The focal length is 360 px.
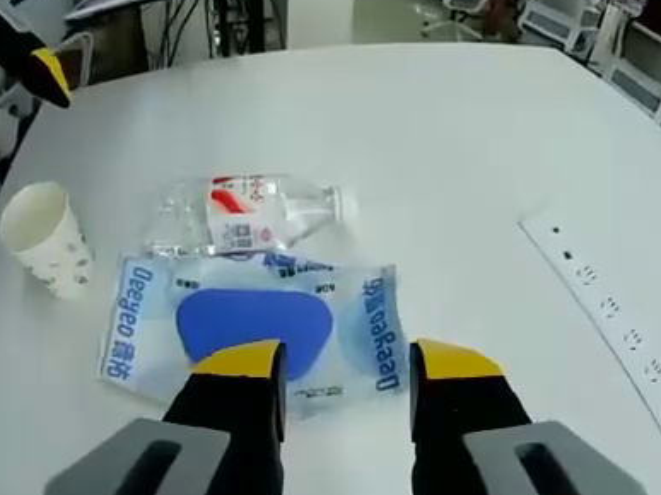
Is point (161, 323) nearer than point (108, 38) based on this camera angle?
Yes

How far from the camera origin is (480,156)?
39.3 centimetres

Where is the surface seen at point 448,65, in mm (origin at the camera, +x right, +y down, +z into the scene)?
(210, -315, 553)

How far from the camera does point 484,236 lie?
317mm

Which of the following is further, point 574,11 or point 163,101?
point 574,11

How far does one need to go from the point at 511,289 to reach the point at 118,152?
0.435 meters

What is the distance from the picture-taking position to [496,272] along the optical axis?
0.961ft

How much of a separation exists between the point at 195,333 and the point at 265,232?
0.091m

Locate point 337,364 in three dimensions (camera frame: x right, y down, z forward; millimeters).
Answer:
(4, 78, 230)

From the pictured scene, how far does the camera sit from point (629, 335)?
246mm

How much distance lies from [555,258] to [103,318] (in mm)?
402

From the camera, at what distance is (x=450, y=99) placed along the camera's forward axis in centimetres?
47.2

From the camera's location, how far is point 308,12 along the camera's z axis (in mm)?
1655

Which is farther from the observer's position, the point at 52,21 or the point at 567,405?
the point at 52,21

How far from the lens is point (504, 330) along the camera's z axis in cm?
25.8

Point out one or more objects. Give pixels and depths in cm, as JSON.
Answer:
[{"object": "blue packet", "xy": [257, 326], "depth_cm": 24.3}, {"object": "bench", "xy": [458, 161], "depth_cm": 38.4}]

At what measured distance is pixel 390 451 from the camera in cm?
20.4

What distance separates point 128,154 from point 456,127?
16.11 inches
